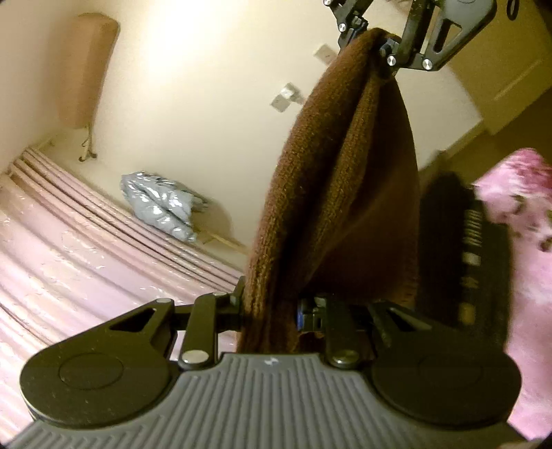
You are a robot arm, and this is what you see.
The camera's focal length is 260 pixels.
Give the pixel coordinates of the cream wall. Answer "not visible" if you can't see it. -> (x=207, y=86)
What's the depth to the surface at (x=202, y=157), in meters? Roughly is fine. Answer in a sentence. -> The depth is 1.5m.
